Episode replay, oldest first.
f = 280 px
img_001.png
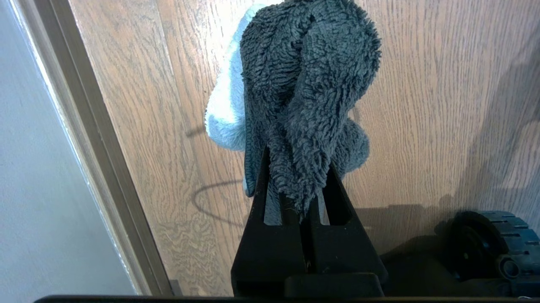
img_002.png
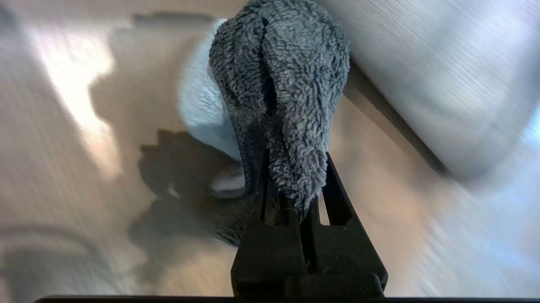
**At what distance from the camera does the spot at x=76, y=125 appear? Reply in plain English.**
Around 17.5 cm.

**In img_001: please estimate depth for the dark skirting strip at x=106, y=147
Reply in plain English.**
Roughly 45.6 cm from the viewpoint.

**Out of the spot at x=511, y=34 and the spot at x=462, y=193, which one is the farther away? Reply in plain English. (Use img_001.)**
The more distant is the spot at x=462, y=193.

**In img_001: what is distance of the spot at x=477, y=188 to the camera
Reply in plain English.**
48.7 cm from the camera.

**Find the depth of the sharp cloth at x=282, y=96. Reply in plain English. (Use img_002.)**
9.5 cm.

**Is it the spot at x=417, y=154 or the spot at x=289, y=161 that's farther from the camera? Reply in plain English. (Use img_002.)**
I'd go with the spot at x=417, y=154.

